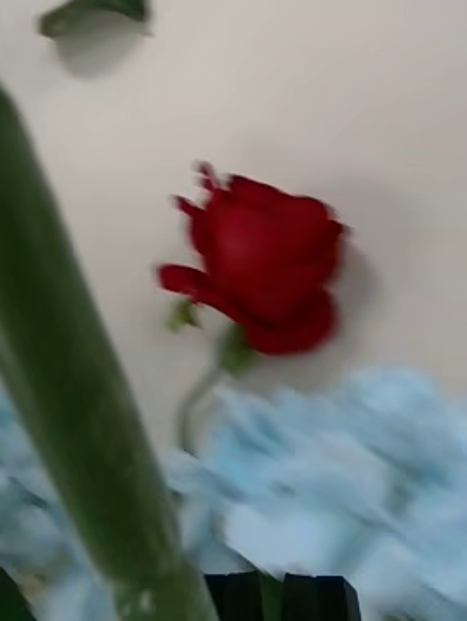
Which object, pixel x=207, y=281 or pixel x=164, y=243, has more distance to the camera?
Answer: Given pixel x=207, y=281 and pixel x=164, y=243, the farther one from the lens is pixel x=164, y=243.
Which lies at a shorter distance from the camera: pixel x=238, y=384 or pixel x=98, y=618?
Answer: Of pixel x=238, y=384 and pixel x=98, y=618, the lower depth value goes to pixel x=98, y=618.
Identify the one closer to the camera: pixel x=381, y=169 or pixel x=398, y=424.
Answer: Pixel x=381, y=169 and pixel x=398, y=424 differ in depth, and the closer of them is pixel x=398, y=424.
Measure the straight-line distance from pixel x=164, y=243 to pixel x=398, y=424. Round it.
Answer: The Euclidean distance from pixel x=164, y=243 to pixel x=398, y=424 measures 0.22 m.
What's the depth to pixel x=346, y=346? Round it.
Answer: Pixel x=346, y=346 sits 0.32 m from the camera.
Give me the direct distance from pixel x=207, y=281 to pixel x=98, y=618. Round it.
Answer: A string stretched from pixel x=207, y=281 to pixel x=98, y=618 would measure 0.15 m.
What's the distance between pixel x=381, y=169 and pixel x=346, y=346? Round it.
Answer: The 3D distance between pixel x=381, y=169 and pixel x=346, y=346 comes to 0.09 m.
